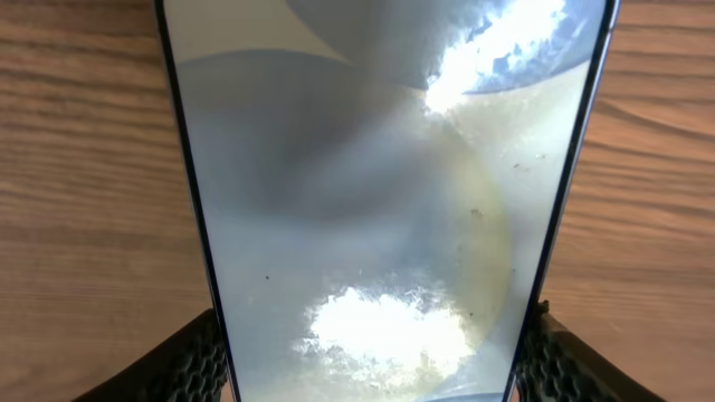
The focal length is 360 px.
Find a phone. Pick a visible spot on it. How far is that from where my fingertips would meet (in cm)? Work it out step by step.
Where the fingertips would meet: at (354, 330), depth ≈ 9.5 cm
Phone: at (383, 115), depth ≈ 7.2 cm
Ahead = object depth − fingertip depth = 7.2 − 9.5 = -2.3 cm
Right of the fingertips ≈ 0.6 cm
Down from the fingertips ≈ -5.1 cm
Distance = √(ahead² + right² + down²) = √((-2.3)² + 0.6² + (-5.1)²) = 5.6 cm
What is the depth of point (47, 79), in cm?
11.3
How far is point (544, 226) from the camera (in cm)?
8.1
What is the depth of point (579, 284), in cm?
17.7
